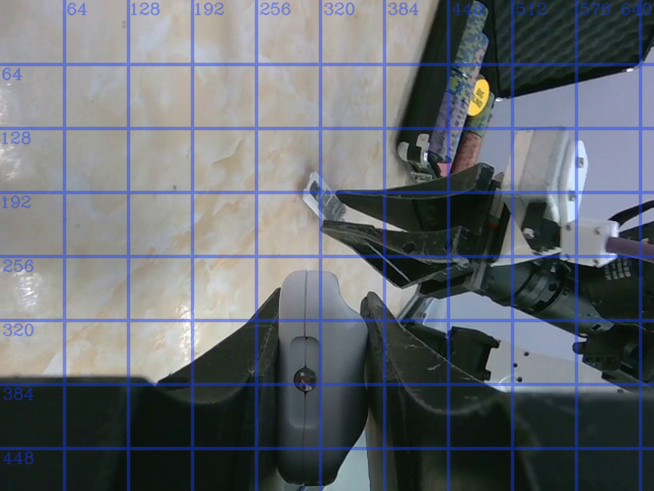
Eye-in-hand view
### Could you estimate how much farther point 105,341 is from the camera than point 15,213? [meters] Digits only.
0.05

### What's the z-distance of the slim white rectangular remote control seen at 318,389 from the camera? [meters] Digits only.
0.10

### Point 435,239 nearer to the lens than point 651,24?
Yes

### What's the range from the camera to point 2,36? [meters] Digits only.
0.14

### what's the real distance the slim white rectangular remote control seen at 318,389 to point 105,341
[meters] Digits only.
0.15

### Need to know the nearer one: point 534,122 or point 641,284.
point 641,284

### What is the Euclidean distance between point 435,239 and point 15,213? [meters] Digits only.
0.22

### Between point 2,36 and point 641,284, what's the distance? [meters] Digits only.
0.30

